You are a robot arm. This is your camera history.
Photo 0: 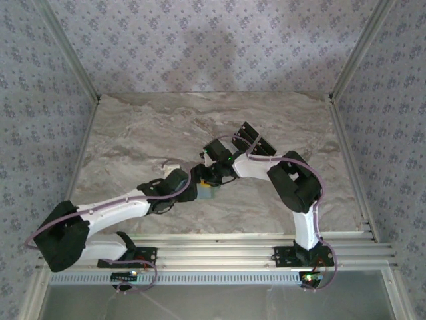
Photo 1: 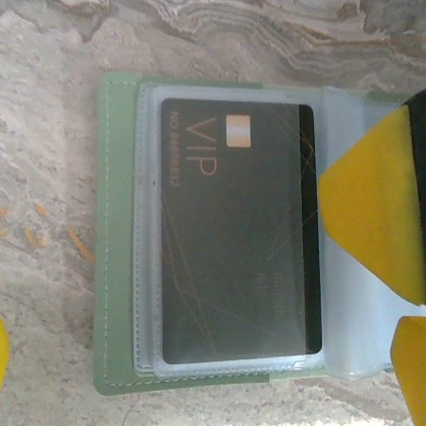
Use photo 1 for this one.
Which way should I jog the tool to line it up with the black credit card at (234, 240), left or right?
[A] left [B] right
B
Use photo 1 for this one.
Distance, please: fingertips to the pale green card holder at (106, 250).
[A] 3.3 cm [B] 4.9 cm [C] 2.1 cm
B
